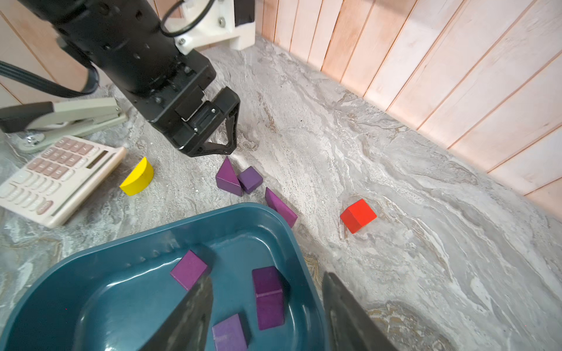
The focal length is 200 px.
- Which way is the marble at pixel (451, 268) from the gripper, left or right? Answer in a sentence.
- Aligning the TCP with the marble at pixel (451, 268) requires a shift to the right.
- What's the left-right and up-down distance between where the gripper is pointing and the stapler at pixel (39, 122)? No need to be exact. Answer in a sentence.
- Getting the TCP in line with the stapler at pixel (39, 122) takes 36 centimeters left and 2 centimeters up.
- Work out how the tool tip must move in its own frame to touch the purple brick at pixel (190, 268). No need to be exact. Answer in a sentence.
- The hand-frame displacement from the fingertips to the purple brick at pixel (190, 268) is 9 centimeters left, 10 centimeters down and 9 centimeters forward.
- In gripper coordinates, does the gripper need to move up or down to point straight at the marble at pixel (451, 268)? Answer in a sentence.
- In the end effector's frame, the vertical direction toward the marble at pixel (451, 268) is down.
